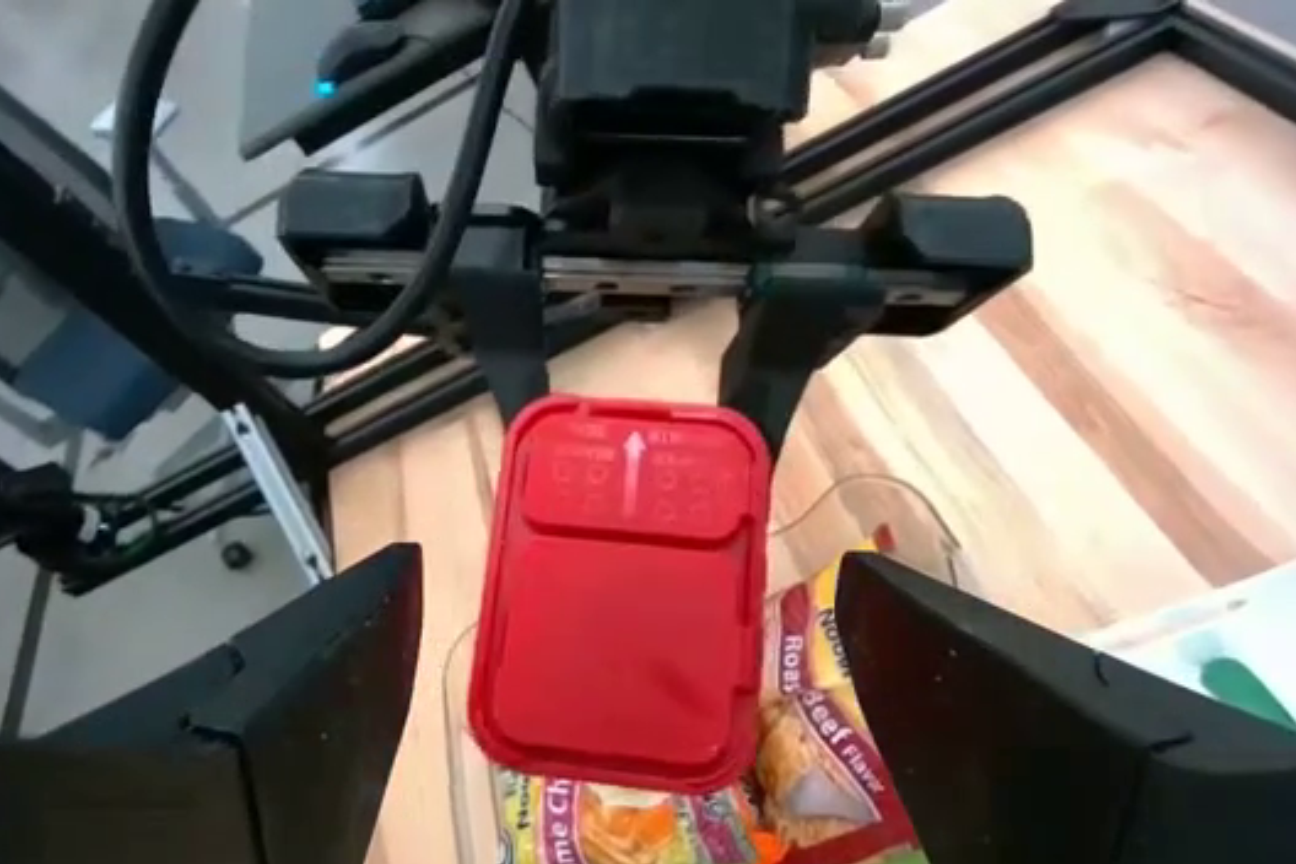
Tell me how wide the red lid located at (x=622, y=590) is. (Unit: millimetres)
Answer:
46 mm
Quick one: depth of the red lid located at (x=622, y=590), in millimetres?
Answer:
133 mm
